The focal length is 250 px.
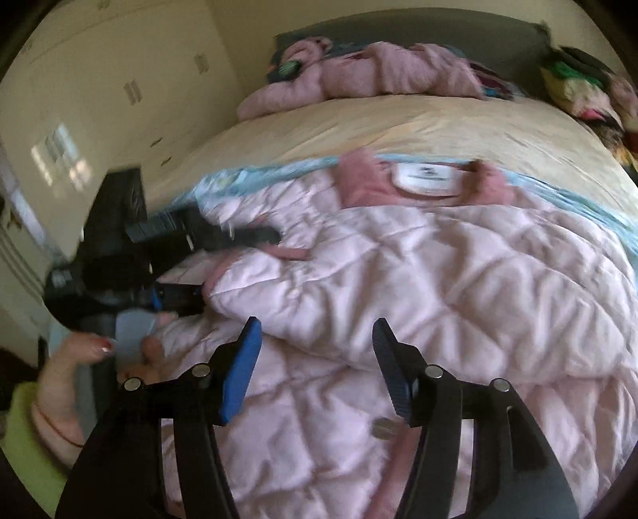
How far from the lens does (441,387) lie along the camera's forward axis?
0.062 metres

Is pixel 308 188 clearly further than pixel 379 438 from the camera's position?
Yes

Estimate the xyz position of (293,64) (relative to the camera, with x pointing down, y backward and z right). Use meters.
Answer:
(-1.143, -1.078, -0.135)

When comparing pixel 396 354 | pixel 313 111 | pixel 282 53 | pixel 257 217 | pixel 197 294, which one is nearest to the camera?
pixel 396 354

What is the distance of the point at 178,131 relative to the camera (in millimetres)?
1722

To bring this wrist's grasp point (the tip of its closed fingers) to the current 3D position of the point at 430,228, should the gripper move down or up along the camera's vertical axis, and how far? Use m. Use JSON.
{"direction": "up", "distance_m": 0.065}

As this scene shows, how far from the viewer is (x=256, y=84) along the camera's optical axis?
2.049m

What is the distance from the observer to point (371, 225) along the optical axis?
0.216 m

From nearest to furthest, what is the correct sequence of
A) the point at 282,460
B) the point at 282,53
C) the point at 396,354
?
1. the point at 396,354
2. the point at 282,460
3. the point at 282,53

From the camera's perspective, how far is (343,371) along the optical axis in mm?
161

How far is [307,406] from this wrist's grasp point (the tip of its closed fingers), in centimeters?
6.6

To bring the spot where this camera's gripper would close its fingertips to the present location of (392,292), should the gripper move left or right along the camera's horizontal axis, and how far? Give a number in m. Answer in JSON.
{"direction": "right", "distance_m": 0.048}

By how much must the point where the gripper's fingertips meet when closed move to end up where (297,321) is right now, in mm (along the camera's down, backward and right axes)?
(4, -30, -14)

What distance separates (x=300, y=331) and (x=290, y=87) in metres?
1.390

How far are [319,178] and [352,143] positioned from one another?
0.863 feet

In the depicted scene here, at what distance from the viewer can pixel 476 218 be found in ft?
0.620

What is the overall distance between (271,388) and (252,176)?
463mm

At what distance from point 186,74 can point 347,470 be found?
268.3 centimetres

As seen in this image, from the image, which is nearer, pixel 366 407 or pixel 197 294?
pixel 366 407

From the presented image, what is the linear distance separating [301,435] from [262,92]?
4.936 feet

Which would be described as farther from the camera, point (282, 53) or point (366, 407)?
point (282, 53)

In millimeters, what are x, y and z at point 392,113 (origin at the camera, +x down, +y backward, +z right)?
(-496, -688, 256)

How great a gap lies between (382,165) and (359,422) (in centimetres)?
32.2

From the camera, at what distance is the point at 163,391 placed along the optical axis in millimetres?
61

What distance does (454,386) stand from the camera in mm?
61

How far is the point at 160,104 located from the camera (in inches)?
57.64

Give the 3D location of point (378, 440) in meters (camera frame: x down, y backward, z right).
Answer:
(0.111, -0.118, 0.038)
